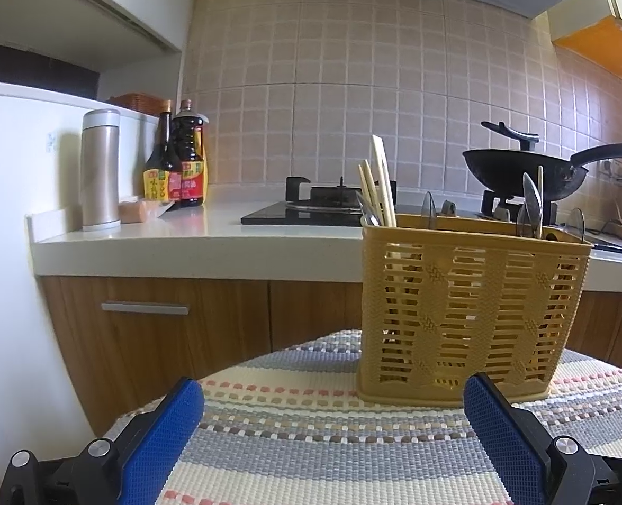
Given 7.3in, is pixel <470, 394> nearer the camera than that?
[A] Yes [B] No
[A]
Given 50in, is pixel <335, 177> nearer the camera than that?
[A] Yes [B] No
[A]
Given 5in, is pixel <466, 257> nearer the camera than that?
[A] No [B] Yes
[A]
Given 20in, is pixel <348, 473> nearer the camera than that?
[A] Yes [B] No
[A]
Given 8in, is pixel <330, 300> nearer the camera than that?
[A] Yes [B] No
[B]
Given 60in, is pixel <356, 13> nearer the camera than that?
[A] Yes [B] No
[A]
